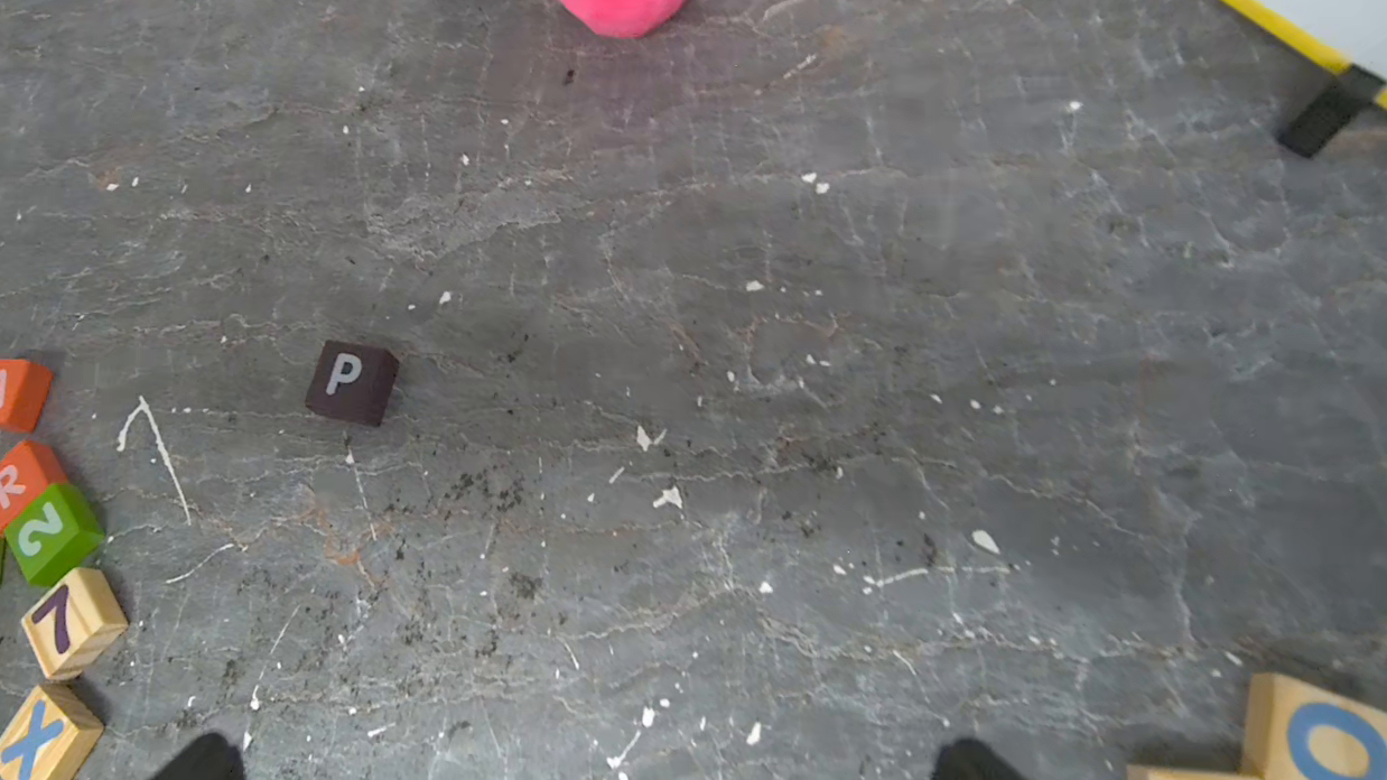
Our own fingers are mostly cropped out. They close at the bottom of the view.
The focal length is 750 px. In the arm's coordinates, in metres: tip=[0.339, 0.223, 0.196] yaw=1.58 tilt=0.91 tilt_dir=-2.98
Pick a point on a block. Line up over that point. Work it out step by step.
Block: at (5, 393)
Going straight down, the gripper lands at: (703, 737)
Gap right in the picture ~ -0.319 m
Gap up in the picture ~ 0.132 m
Picture right, in the arm's axes = (cos(yaw), sin(yaw)) = (cos(1.58), sin(1.58)) = (-0.009, 1.000)
Picture up, in the arm's axes = (-sin(yaw), cos(yaw)) = (-1.000, -0.009)
Move = gap right * picture right + gap up * picture up = -0.319 * (-0.009, 1.000) + 0.132 * (-1.000, -0.009) = (-0.129, -0.320) m
Goal = tip + move = (0.339, 0.223) + (-0.129, -0.320) = (0.210, -0.097) m
Length of the move = sqrt((-0.129)**2 + (-0.320)**2) = 0.345 m
Lined up to begin with (within 0.02 m)? 0.345 >= 0.02, so no
